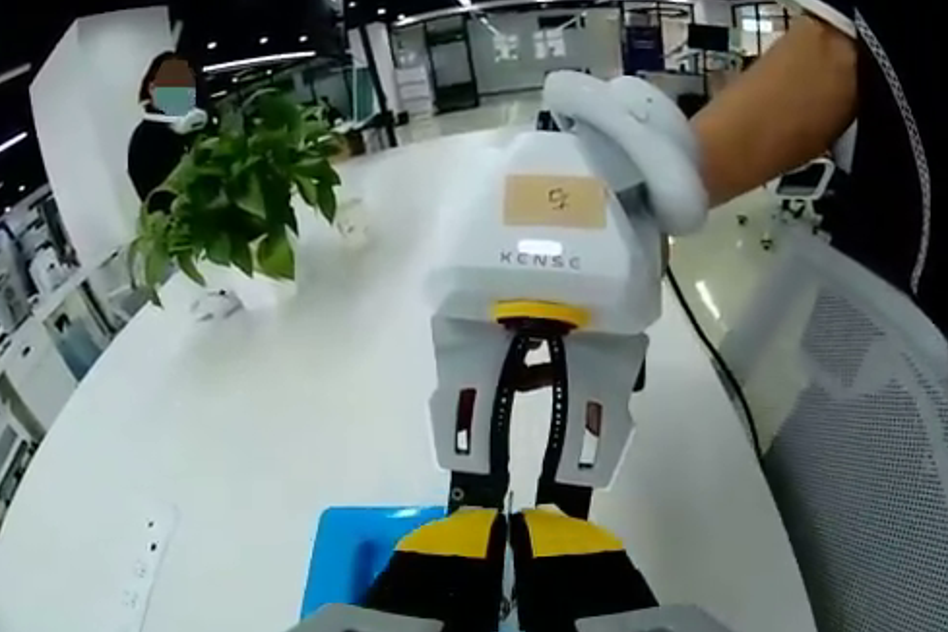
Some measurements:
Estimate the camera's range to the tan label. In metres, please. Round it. 0.10
